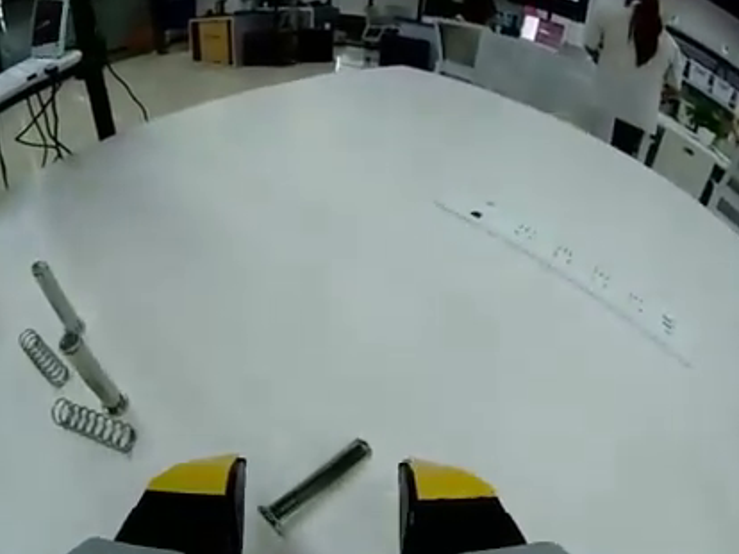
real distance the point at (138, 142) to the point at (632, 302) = 61.3 centimetres.
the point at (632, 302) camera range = 29.0 centimetres.
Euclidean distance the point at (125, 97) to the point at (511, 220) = 438.7 centimetres.
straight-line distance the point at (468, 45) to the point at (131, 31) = 531.0 centimetres.
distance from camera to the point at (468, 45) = 193.5 centimetres.
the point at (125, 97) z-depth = 317.3 centimetres.
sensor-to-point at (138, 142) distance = 42.8 centimetres.
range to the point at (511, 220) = 35.6 centimetres.
